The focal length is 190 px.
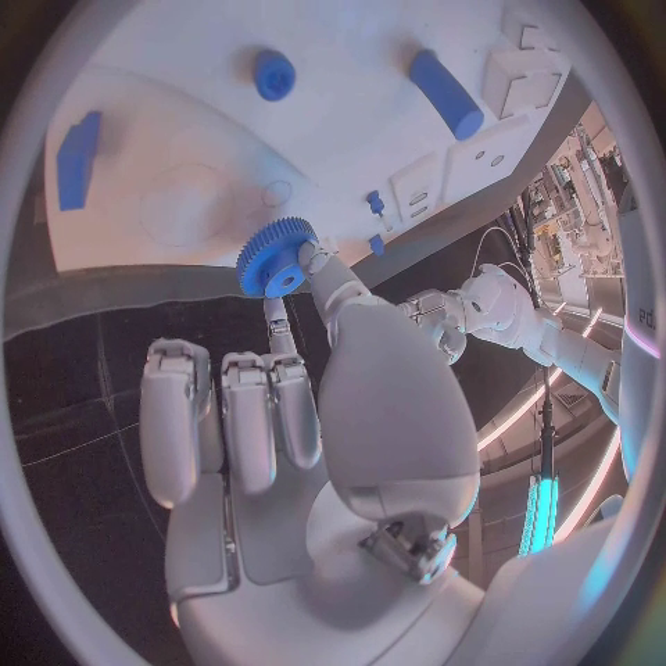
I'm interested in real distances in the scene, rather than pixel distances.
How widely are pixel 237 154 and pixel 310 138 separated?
0.131 ft

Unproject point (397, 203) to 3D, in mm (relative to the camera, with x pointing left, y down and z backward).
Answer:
(-84, -121, -190)

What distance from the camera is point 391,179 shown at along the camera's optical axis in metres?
0.150

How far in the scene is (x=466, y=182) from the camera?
178 millimetres

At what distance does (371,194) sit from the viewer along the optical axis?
6.45 inches

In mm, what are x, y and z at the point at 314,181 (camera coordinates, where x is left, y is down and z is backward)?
(8, -86, -116)

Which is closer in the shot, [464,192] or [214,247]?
[214,247]

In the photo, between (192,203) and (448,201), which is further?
(448,201)

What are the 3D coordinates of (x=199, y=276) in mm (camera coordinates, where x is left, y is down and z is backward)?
(129, -45, -162)

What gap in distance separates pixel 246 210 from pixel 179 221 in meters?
0.048

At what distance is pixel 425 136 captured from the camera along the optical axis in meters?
0.107

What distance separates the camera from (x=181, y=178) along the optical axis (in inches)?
2.74

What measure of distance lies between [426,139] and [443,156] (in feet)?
0.137

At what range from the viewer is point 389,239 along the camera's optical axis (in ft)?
1.003

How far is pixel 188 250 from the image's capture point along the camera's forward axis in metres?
0.121

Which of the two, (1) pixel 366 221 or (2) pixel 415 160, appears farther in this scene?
(1) pixel 366 221

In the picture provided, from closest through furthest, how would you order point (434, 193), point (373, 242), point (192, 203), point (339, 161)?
1. point (192, 203)
2. point (339, 161)
3. point (434, 193)
4. point (373, 242)

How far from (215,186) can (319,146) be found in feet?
0.212

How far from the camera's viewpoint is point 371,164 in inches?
4.98

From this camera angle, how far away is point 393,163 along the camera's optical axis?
131 mm

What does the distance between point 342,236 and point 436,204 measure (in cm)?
14.6

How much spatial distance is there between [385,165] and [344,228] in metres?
0.086

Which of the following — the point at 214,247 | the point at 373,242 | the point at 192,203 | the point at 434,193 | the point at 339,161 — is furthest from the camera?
the point at 373,242
